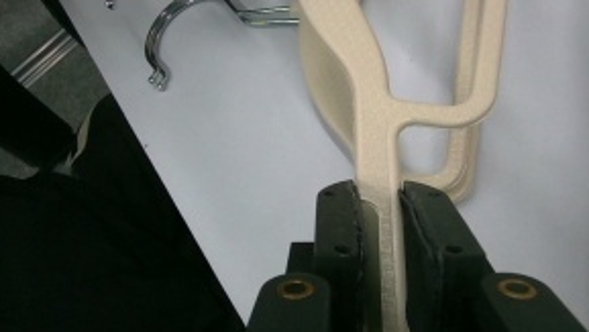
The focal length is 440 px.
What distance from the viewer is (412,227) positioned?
80 mm

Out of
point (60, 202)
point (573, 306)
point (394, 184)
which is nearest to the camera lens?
point (394, 184)

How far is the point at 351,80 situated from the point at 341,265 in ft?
0.155

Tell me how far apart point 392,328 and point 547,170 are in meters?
0.092

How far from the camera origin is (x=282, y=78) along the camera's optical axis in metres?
0.189

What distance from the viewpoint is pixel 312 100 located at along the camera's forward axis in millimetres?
179

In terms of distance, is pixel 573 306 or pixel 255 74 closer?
pixel 573 306

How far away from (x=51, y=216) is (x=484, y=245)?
0.246 m

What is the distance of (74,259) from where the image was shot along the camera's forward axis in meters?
0.253

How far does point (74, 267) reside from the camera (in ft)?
0.817

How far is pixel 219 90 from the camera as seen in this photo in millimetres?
200

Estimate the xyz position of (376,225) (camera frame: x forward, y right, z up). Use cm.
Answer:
(8.7, 1.6, -1.2)

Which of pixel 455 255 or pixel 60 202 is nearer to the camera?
pixel 455 255

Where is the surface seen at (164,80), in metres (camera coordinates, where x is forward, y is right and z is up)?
(0.212, -0.059, 0.039)

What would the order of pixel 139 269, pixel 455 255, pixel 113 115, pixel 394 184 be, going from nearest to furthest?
pixel 455 255
pixel 394 184
pixel 139 269
pixel 113 115

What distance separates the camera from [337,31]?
0.111m

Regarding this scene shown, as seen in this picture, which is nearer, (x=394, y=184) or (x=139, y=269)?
(x=394, y=184)

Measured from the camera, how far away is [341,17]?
0.113m

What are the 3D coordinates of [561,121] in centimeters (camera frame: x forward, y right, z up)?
(14.1, 9.0, 1.5)

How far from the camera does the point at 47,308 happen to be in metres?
0.227

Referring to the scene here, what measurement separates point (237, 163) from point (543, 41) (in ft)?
0.407

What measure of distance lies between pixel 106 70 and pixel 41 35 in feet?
4.378

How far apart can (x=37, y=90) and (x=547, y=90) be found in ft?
4.548
